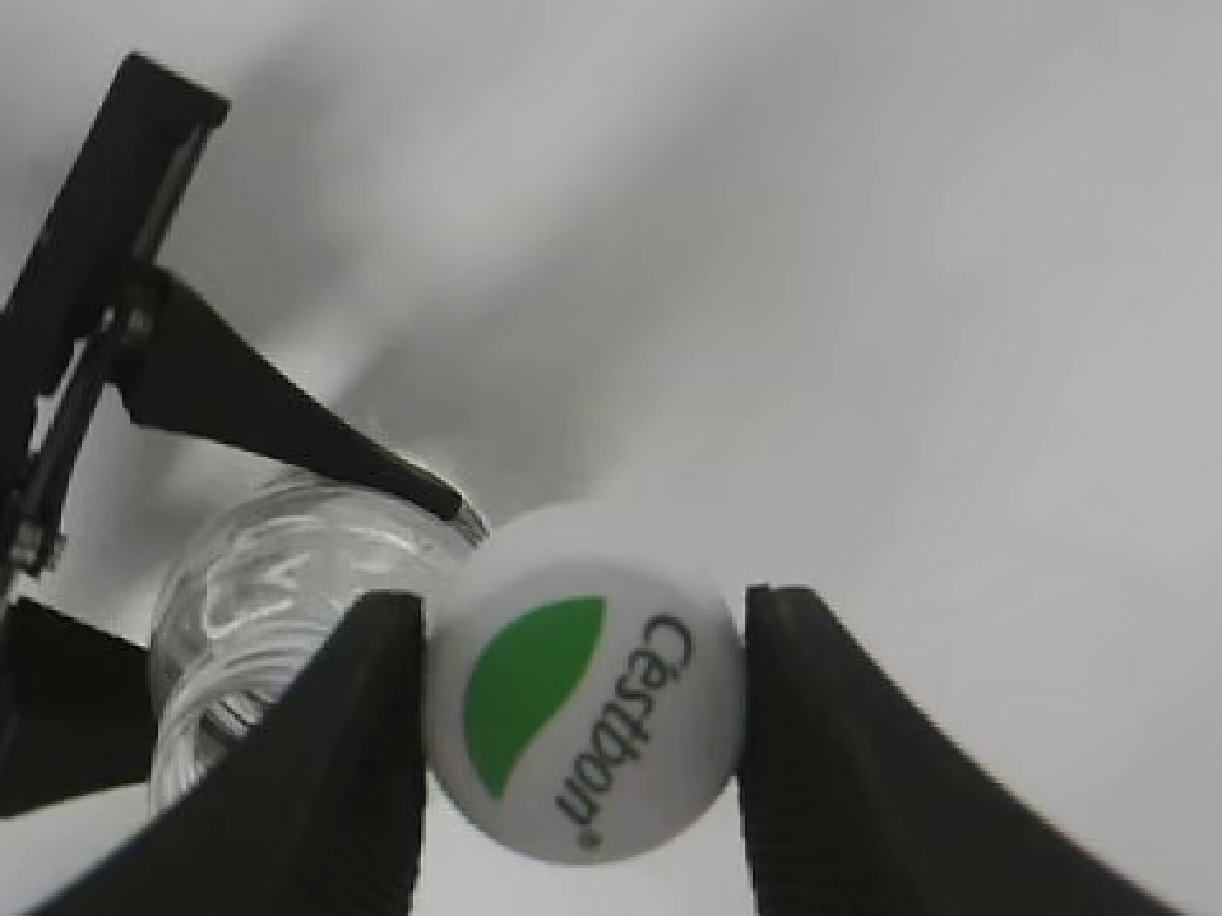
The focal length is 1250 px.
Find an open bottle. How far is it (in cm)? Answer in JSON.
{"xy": [292, 598], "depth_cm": 20.4}
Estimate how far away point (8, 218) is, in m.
0.307
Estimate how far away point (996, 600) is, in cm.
33.8
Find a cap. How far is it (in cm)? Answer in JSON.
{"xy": [588, 718], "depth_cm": 11.6}
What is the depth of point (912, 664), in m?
0.336
